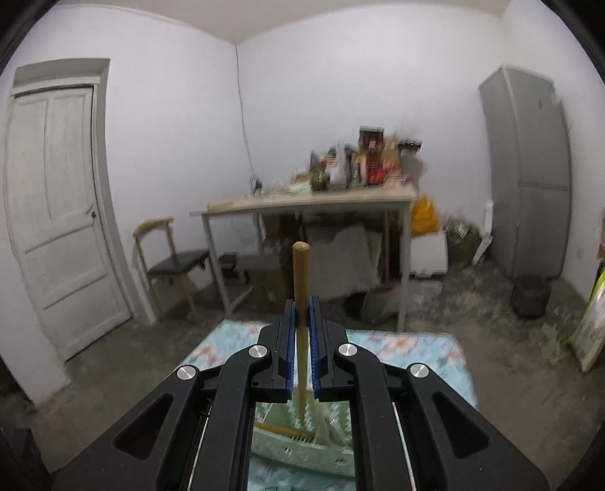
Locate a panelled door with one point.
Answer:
(56, 207)

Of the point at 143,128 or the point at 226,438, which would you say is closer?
the point at 226,438

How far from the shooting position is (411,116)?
5.579 ft

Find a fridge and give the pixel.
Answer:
(529, 170)

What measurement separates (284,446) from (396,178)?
1.59 meters

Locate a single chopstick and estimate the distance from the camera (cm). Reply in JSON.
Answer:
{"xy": [301, 272], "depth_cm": 10.2}

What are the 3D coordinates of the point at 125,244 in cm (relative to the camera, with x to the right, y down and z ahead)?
(-120.3, -3.7, 127.7)

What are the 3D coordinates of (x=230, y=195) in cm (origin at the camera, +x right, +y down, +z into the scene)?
(-71.7, -55.9, 229.2)

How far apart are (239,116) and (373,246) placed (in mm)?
2106

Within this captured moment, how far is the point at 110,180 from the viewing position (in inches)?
44.28

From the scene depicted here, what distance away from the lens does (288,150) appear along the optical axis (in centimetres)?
230.7

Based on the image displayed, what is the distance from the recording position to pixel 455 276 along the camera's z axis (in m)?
1.55

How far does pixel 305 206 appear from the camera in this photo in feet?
3.35

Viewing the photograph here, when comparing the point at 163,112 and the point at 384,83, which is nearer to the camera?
the point at 163,112

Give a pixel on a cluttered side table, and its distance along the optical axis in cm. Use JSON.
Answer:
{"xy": [309, 199], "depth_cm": 106.2}

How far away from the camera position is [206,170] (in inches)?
77.80

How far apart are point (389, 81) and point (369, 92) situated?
0.788ft

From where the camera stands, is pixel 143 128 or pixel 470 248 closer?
pixel 143 128

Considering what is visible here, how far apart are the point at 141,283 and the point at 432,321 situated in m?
1.94

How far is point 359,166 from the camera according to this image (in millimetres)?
1289

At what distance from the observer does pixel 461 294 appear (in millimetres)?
1316
